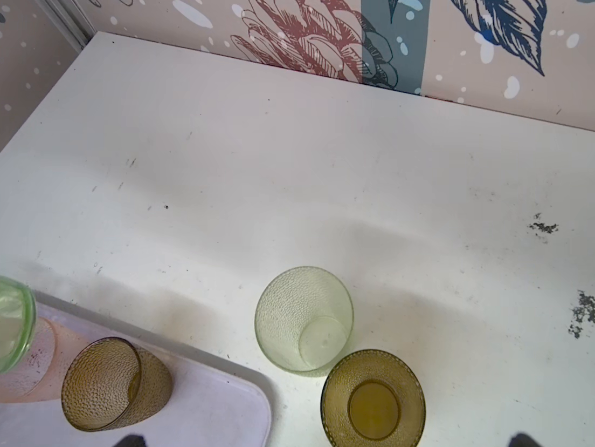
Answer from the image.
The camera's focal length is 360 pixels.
From the camera, how far is the spot at pixel column 75, row 350?
Roughly 37.1 cm from the viewpoint.
Tell me which of the spot at pixel column 393, row 202 and the spot at pixel column 37, row 158 is more distant from the lens.
The spot at pixel column 37, row 158 is farther.
The spot at pixel column 555, row 253 is less than 87 cm from camera, true?
yep
i need the depth for the spot at pixel column 112, row 433
That's 38.3 cm.
Tell me the distance from the viewpoint to the spot at pixel column 393, row 208.
Roughly 43.0 cm.
What's the as-the-crow-flies distance from the spot at pixel column 75, row 350 to the spot at pixel column 113, row 432?
That's roughly 9.1 cm.
